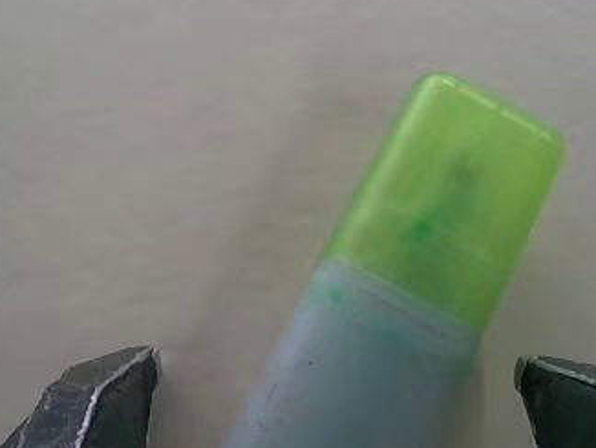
The estimated depth of the highlighter at column 377, row 408 from the camera is 3.8 inches.
The estimated depth of the spot at column 355, row 379 from the camera is 3.8 inches.
The estimated depth of the spot at column 207, row 319 from the camera is 4.3 inches.
The estimated depth of the spot at column 308, row 324 from the camera is 4.0 inches.
The estimated depth of the spot at column 390, row 383 from the camera is 3.9 inches.
The estimated depth of the spot at column 454, row 72 from the camera is 5.2 inches.
From the look of it, the spot at column 373, row 319 is 3.9 inches from the camera.
The distance between the camera and the spot at column 57, row 94 comes out to 4.5 inches.
